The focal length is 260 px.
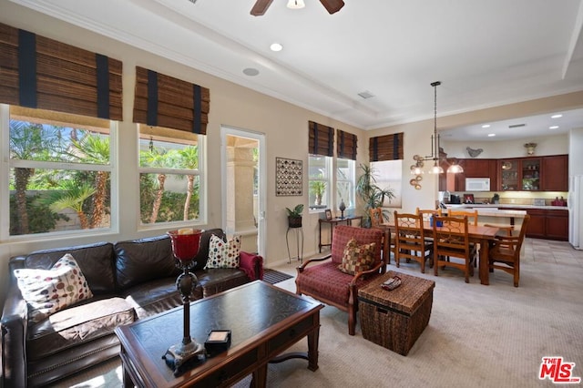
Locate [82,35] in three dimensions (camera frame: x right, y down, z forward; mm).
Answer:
(-2148, -1624, 2627)

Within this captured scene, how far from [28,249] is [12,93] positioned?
55.6 inches

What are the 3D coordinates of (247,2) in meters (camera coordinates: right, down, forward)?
(-0.44, -1.89, 2.52)

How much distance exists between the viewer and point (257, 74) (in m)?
3.81

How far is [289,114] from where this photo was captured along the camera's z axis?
487 centimetres

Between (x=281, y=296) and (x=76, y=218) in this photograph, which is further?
(x=76, y=218)

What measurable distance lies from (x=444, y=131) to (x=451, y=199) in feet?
7.74

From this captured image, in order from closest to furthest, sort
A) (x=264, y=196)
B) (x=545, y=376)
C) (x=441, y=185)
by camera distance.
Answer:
(x=545, y=376)
(x=264, y=196)
(x=441, y=185)

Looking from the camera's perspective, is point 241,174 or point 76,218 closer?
point 76,218

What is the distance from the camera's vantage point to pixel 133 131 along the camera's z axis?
299 cm

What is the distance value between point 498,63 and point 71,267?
5776 mm

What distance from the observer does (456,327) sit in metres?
2.60

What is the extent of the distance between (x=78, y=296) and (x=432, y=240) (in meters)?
4.83

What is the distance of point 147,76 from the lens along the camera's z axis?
3027 mm

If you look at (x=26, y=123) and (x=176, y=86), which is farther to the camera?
(x=176, y=86)

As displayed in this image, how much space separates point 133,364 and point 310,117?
483 centimetres

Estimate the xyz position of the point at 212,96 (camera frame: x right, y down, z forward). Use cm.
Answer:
(-114, -141, 369)

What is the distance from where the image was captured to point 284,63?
377 cm

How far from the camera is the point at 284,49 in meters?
3.39

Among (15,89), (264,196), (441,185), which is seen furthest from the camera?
(441,185)

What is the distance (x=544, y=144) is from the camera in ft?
24.0

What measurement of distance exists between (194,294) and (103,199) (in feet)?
5.02

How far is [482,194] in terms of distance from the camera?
8.20 metres
